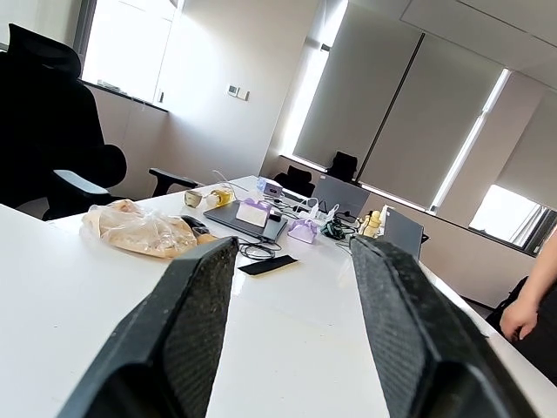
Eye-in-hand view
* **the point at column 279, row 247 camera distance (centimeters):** 79.5
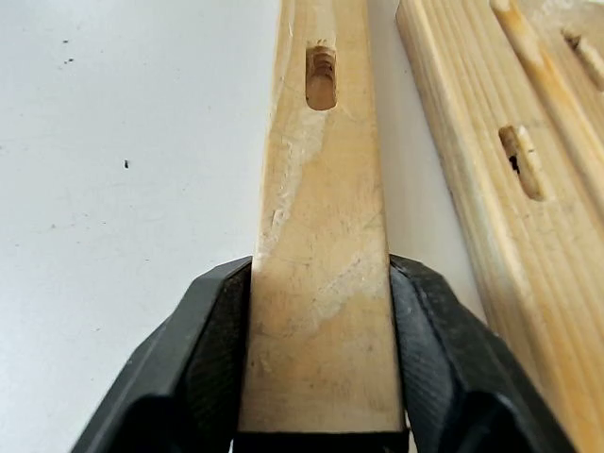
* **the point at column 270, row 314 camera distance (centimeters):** 7.5
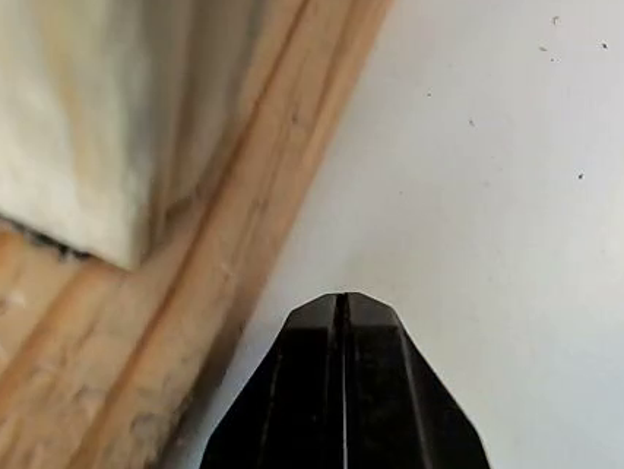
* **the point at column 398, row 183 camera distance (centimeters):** 12.2
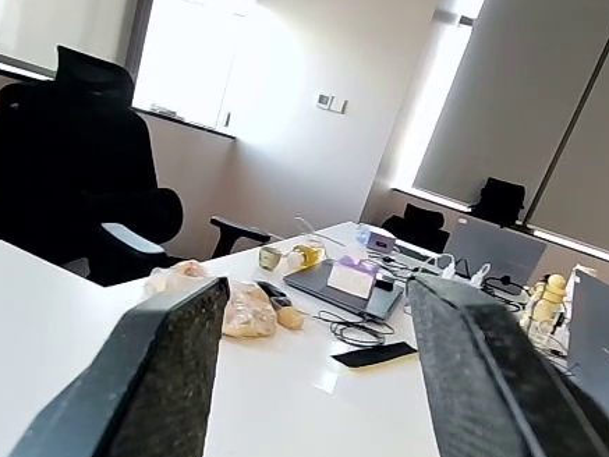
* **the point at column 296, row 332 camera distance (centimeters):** 67.9
